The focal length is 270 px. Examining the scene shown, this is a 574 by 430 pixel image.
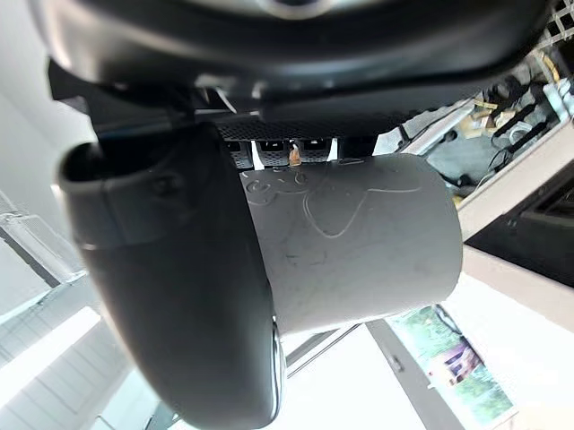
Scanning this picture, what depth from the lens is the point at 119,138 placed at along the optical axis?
49mm

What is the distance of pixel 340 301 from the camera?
0.291 ft

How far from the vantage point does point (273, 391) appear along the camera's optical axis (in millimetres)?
73

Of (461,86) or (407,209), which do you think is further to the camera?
(407,209)

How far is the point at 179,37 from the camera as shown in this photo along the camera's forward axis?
0.041 meters

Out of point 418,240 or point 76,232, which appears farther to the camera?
point 418,240

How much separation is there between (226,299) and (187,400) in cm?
2.8

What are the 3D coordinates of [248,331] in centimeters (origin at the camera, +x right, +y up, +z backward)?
(-1.0, -2.7, -6.5)

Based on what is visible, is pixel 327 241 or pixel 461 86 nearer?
pixel 461 86

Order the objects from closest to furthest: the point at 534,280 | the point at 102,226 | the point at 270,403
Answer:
1. the point at 102,226
2. the point at 270,403
3. the point at 534,280

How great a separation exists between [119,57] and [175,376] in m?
0.063

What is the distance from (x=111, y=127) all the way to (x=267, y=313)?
0.055 metres

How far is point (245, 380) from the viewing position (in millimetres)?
66

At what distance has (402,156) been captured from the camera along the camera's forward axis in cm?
10.3

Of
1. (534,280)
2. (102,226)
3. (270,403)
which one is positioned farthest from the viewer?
(534,280)

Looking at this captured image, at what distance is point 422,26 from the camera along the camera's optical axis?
0.135 ft

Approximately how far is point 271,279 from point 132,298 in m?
0.038

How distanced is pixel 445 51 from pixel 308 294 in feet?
0.224

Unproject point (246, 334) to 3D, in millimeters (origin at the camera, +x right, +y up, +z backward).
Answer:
(-11, -27, -64)

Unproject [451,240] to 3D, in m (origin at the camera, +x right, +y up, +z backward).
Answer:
(0.053, -0.007, -0.091)

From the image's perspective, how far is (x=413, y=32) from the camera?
0.042m

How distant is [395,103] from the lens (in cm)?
5.7

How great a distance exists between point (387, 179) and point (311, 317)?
0.175 feet
